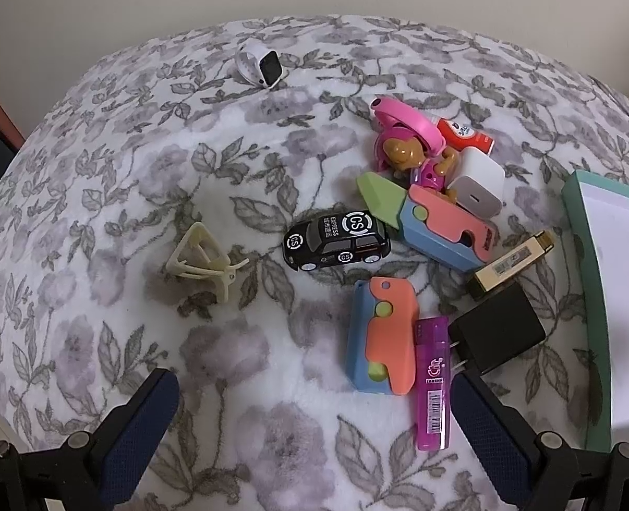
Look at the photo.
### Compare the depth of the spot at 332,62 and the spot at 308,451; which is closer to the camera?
The spot at 308,451 is the nearer one.

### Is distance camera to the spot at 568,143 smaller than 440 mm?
yes

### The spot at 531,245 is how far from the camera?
Maybe 192 mm.

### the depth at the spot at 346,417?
Maybe 176 mm.

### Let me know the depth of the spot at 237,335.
I'd estimate 208 mm.

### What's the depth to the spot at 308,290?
About 218 mm.

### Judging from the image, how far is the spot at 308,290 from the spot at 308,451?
106 mm

